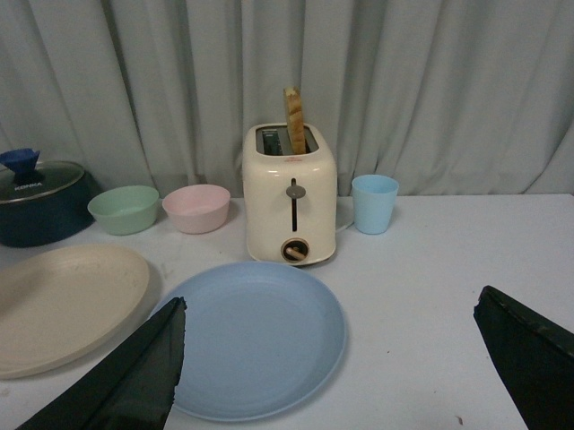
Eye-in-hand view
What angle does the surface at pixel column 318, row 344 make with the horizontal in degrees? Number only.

14

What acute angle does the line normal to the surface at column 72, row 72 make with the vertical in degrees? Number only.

85

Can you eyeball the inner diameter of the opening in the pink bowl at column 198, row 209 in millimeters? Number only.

106

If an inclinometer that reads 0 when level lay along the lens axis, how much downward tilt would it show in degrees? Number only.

30

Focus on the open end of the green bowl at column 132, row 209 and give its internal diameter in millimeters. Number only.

105

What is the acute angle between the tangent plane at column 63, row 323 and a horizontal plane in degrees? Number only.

1

